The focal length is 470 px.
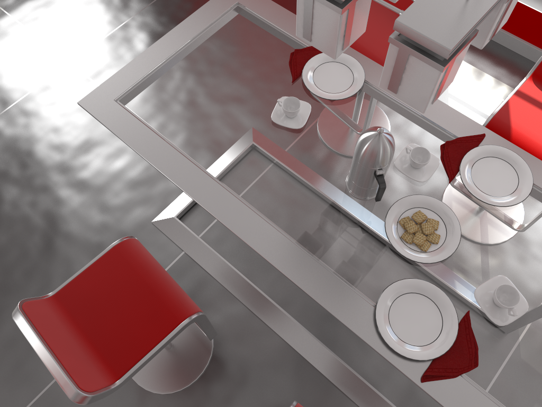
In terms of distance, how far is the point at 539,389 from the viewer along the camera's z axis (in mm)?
1161

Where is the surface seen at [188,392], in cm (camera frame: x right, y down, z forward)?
(-37, 85, 212)

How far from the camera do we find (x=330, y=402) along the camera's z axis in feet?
6.83

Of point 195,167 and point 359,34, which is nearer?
point 359,34

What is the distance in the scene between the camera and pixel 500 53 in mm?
2960

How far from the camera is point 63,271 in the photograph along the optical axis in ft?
7.85

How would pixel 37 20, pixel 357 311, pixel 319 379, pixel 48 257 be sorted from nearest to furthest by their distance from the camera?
pixel 357 311 < pixel 319 379 < pixel 48 257 < pixel 37 20

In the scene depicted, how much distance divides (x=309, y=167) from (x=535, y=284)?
71 centimetres

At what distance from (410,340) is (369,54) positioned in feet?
4.18

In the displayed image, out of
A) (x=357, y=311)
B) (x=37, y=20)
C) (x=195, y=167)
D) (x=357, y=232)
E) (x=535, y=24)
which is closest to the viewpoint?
(x=357, y=311)

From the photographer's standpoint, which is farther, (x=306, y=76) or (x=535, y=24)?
(x=535, y=24)

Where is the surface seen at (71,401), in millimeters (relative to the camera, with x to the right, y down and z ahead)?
(-900, 893, 2114)

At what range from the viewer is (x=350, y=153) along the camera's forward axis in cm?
148

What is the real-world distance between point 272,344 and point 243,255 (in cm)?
47

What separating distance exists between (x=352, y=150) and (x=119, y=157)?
5.42ft

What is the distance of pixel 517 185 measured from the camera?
55.7 inches

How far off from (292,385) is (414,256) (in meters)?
1.09

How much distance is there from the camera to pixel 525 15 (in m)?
2.77

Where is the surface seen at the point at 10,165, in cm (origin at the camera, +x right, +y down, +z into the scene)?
(-149, -22, 269)

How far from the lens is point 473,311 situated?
4.11 ft

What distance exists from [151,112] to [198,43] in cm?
34

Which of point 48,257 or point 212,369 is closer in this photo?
point 212,369

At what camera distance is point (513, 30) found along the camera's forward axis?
289cm
